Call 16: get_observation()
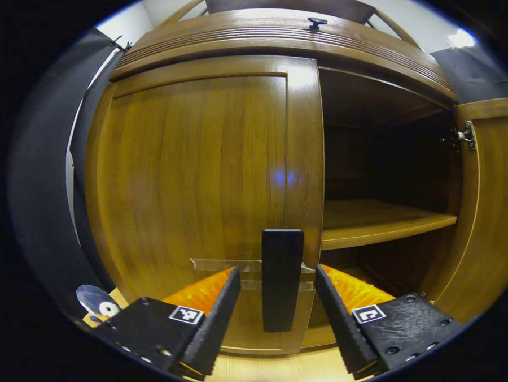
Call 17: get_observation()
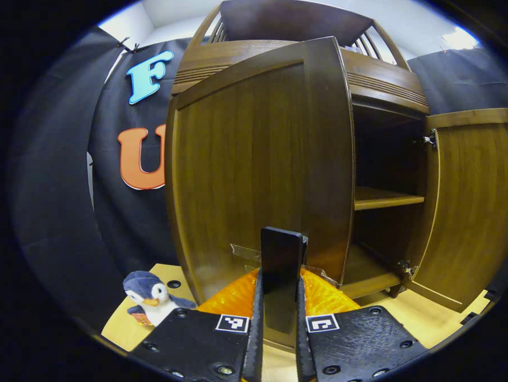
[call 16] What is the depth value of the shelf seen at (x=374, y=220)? 0.208 metres
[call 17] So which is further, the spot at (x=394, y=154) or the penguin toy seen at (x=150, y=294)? the spot at (x=394, y=154)
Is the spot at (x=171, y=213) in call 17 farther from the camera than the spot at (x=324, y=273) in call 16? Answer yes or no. yes
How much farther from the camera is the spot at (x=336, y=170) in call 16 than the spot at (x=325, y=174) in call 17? 0.355 metres
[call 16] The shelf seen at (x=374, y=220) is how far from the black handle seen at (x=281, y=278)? 0.171 metres
